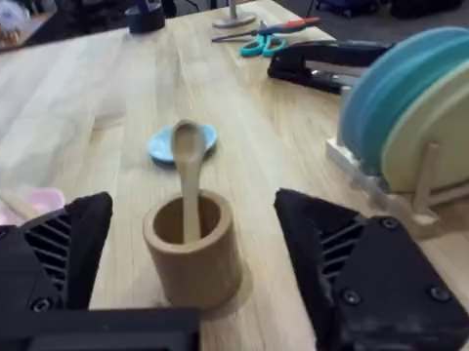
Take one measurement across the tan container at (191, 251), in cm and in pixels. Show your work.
Physical size ≈ 5.2 cm
Edge pixels: (153, 258), (236, 243)
Apparent size = sqrt((236 - 153)^2 + (258 - 243)^2) = 84 px
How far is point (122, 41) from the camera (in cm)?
80.9
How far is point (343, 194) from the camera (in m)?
0.291
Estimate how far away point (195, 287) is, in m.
0.219
